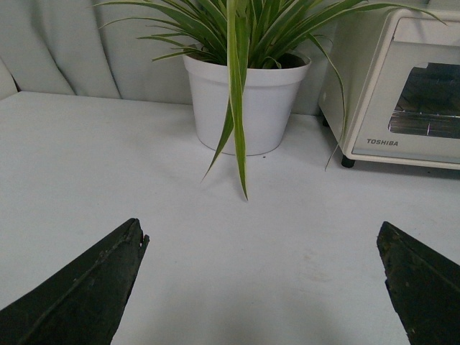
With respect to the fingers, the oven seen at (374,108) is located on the right.
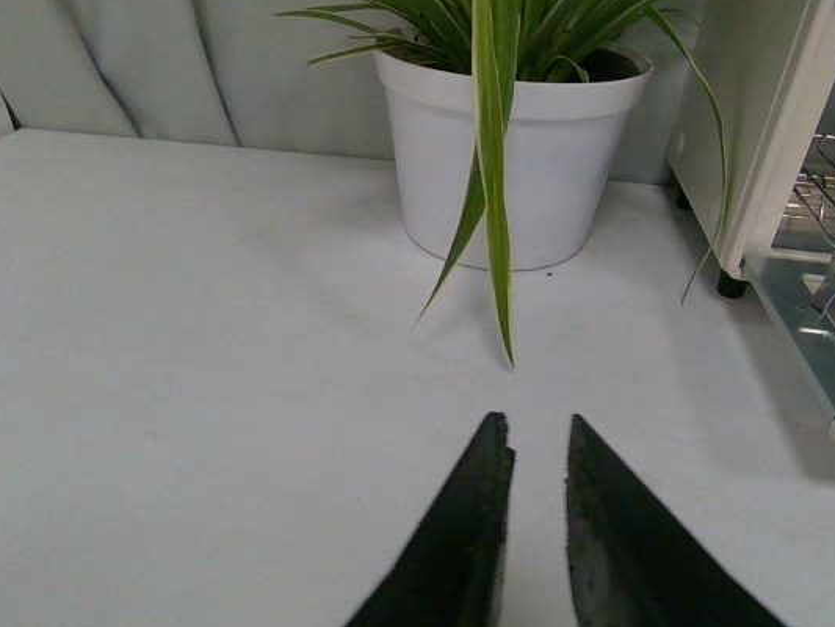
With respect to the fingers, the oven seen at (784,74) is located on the right.
